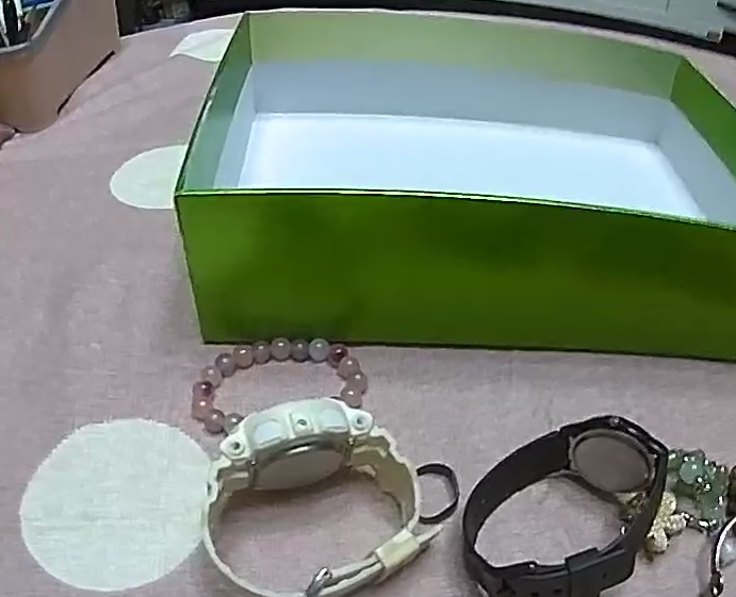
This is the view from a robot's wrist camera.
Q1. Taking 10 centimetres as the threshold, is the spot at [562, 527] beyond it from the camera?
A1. Yes.

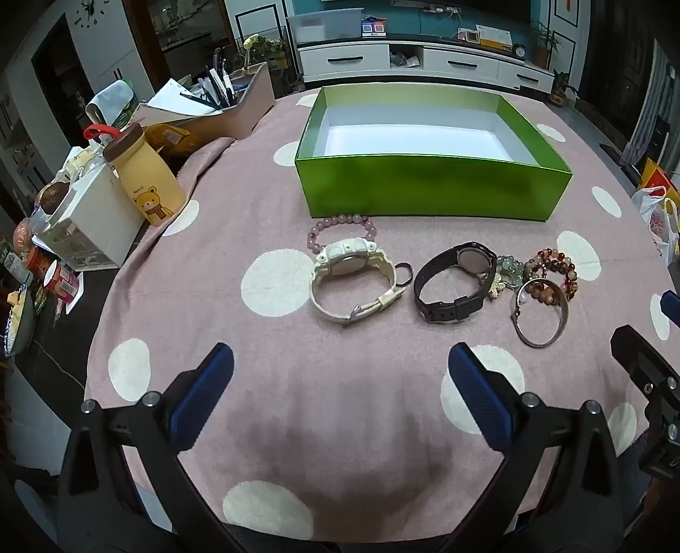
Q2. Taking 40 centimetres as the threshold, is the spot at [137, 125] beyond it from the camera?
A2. No.

